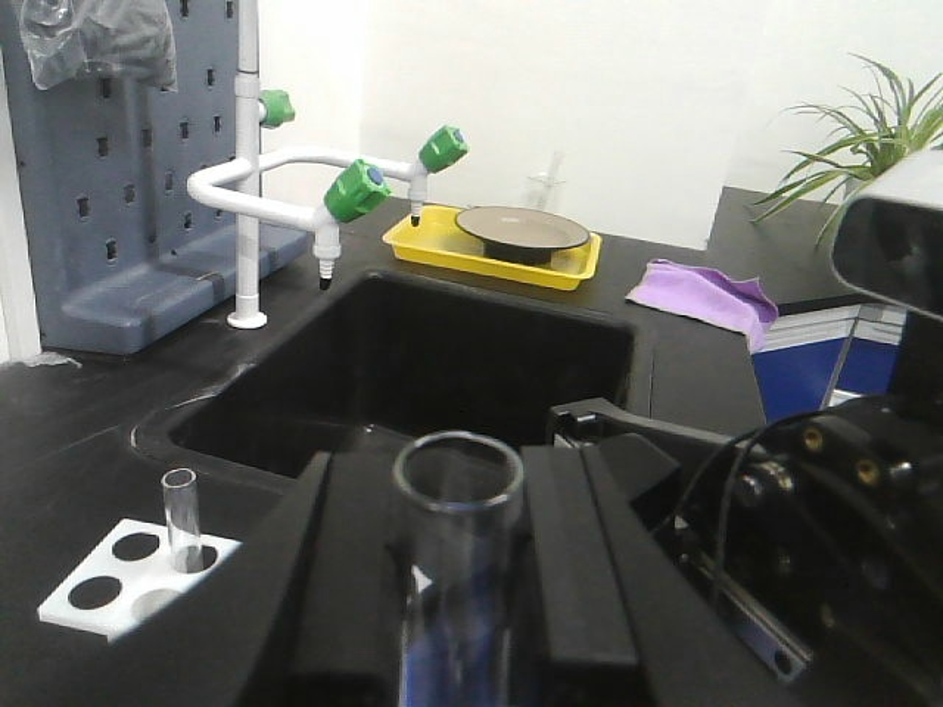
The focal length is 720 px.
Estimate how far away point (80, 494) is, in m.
0.568
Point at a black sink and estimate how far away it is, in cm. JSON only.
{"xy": [444, 355], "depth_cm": 107.2}
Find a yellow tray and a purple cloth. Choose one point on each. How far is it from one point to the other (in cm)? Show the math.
Yellow tray: at (466, 259), depth ≈ 111.3 cm
Purple cloth: at (706, 289), depth ≈ 111.6 cm
Gap across the image ≈ 37.1 cm
Depth gap = 111.6 − 111.3 = 0.3 cm
Total distance = √(gap across the image² + depth gap²) = √(37.1² + 0.3²) = 37.1 cm
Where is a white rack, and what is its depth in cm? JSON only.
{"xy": [111, 582], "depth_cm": 37.2}
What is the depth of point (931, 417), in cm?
18.9
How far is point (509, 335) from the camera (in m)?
1.035
